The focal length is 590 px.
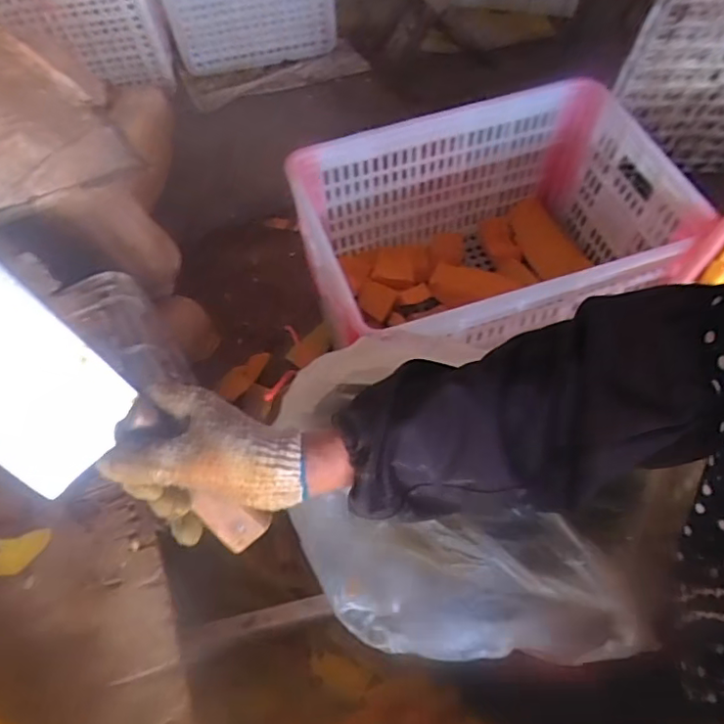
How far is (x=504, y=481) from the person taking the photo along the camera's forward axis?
15.16 inches

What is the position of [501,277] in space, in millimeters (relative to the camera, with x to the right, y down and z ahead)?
(251, -152, 1061)

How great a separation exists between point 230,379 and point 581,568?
0.741 m

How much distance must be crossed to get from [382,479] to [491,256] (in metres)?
0.809

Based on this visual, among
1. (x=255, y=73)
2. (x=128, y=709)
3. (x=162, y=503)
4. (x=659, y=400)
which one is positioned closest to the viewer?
(x=659, y=400)

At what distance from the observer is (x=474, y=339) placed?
824mm

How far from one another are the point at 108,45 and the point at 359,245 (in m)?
0.649

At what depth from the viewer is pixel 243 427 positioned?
378mm

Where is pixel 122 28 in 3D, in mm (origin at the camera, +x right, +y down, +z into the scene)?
(-468, -652, 1161)

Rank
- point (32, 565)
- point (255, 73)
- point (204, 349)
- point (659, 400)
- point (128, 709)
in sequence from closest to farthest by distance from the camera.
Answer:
point (659, 400) → point (128, 709) → point (32, 565) → point (204, 349) → point (255, 73)

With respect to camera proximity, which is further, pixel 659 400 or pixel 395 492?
pixel 395 492

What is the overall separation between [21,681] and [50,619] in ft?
0.158

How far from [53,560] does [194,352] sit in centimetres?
52.3

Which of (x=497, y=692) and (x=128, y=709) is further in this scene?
(x=497, y=692)

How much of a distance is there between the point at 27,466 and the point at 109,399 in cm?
6.7

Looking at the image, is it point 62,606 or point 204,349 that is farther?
point 204,349

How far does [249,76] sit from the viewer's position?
55.24 inches

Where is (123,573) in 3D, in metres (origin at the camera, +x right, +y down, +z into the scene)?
(-0.214, 0.190, 0.535)

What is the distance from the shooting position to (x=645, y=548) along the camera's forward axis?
0.391m

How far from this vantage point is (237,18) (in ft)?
4.256

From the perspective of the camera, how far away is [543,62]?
1.404 metres

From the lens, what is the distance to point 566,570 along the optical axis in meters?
0.396

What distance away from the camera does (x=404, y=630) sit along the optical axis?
0.473 meters
